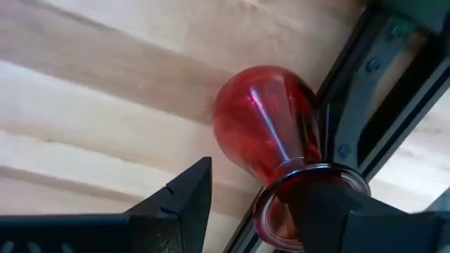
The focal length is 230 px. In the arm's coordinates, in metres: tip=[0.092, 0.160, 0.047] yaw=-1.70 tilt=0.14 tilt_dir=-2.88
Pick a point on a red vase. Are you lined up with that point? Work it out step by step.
Red vase: at (266, 133)
Spot straight below the gripper: (251, 165)
Error right in the image ≈ 0.007 m
Error up in the image ≈ 0.013 m
Image right, in the arm's axes = (cos(yaw), sin(yaw)) = (cos(-1.70), sin(-1.70)) = (-0.129, -0.992)
Image up, in the arm's axes = (-sin(yaw), cos(yaw)) = (0.992, -0.129)
Move = error right × image right + error up × image up = 0.007 × (-0.129, -0.992) + 0.013 × (0.992, -0.129) = (0.012, -0.009) m
Target = tip + move = (0.092, 0.160) + (0.012, -0.009) = (0.104, 0.151) m
Distance to move = √(0.012² + (-0.009)²) = 0.015 m
Lined up (within 0.02 m)? 0.015 < 0.02, so yes
